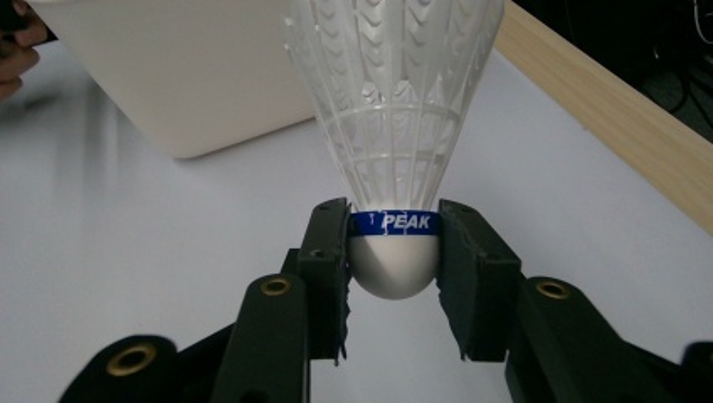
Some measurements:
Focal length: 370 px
Q: Based on this photo, what's the distance between the white plastic shuttlecock @ (392,125) and point (438,329)? Answer in a sentence.
A: The real-world distance between the white plastic shuttlecock @ (392,125) and point (438,329) is approximately 177 millimeters.
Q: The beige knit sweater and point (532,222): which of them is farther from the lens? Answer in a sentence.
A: This photo doesn't show any beige knit sweater.
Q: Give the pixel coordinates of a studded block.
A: No studded block in view, so I can't say.
